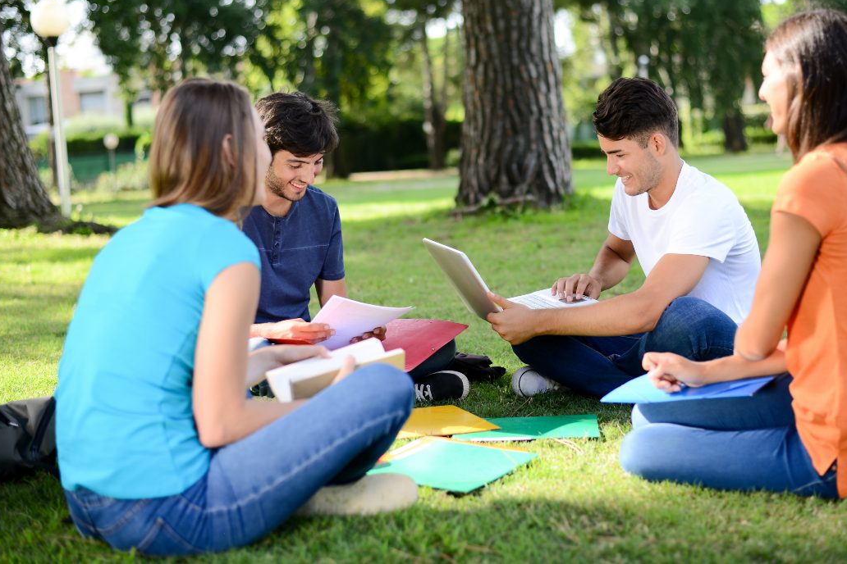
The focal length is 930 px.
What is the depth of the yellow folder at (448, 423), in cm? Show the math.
Edge pixels: (398, 435), (498, 426)
Physical size: about 38.1 cm
Apparent size = sqrt((498 - 398)^2 + (435 - 426)^2) = 100 px
Depth = focal length * physical size / apparent size = 930 * 38.1 / 100 = 354.3 cm
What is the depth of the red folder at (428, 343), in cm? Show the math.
Edge pixels: (406, 371), (467, 325)
Physical size: about 32.3 cm
Apparent size = sqrt((467 - 406)^2 + (371 - 325)^2) = 76 px
Depth = focal length * physical size / apparent size = 930 * 32.3 / 76 = 395.2 cm
